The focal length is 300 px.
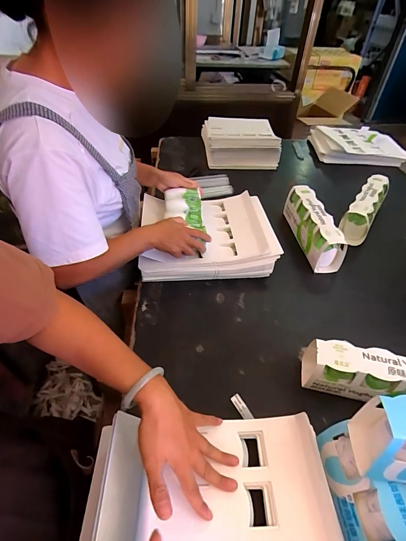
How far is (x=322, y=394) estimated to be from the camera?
0.533 metres

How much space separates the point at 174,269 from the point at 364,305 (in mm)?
446

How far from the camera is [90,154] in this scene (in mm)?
521

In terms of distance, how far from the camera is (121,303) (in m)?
0.725

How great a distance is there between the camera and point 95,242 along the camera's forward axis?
531 millimetres

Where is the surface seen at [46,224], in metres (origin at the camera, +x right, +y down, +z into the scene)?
(-0.256, -0.075, 0.485)

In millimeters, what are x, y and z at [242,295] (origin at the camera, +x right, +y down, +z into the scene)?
(93, 58, 696)

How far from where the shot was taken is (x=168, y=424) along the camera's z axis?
1.189ft

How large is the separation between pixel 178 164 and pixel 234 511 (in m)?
1.055

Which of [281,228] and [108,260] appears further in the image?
[281,228]

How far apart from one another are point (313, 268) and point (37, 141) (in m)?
0.641

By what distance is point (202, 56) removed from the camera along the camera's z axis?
5.366 ft

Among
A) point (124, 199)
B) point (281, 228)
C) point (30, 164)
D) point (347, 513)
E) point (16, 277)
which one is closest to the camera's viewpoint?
point (16, 277)

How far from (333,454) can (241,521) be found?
0.155 m

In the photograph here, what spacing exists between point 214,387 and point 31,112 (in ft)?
1.769

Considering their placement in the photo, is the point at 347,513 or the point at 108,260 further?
the point at 108,260

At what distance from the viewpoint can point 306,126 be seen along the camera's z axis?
1629 millimetres

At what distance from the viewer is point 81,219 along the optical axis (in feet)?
1.654

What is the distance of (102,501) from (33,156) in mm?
494

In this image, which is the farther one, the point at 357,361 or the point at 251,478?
the point at 357,361

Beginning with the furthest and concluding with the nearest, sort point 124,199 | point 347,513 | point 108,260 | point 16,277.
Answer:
point 124,199 → point 108,260 → point 347,513 → point 16,277

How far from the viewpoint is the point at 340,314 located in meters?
0.660

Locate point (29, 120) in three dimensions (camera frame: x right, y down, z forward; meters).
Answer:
(-0.251, -0.217, 0.429)
